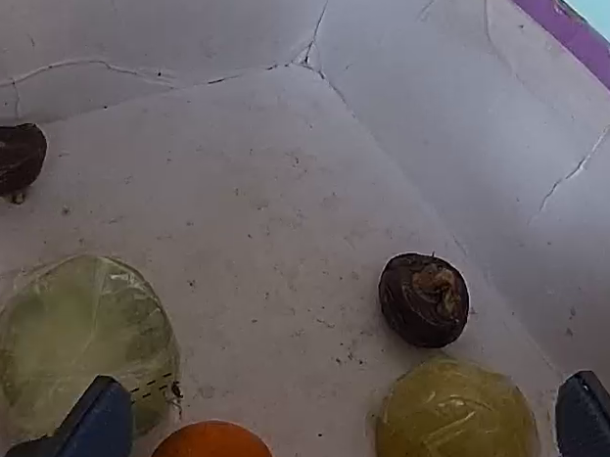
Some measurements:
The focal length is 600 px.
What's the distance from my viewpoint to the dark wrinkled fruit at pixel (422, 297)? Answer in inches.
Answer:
~9.0 inches
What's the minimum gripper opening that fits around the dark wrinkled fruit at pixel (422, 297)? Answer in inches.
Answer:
~1.4 inches
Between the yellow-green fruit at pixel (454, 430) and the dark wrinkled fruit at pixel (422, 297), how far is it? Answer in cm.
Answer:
~5.6 centimeters
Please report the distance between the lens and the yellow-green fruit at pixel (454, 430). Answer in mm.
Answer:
~191 millimeters
